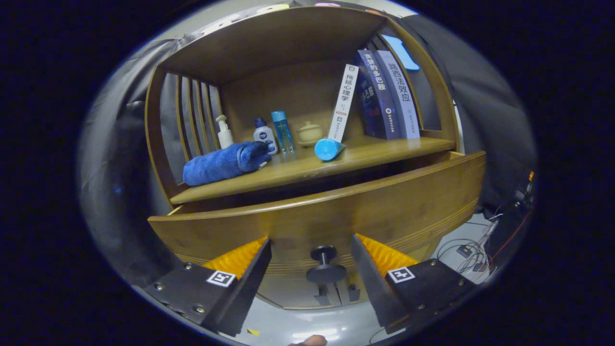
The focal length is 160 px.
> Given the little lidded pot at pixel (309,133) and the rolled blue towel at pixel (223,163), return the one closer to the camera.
The rolled blue towel.
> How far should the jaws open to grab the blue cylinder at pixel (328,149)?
About 3.5 cm.
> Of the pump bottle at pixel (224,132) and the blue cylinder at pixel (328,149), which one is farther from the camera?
The pump bottle.
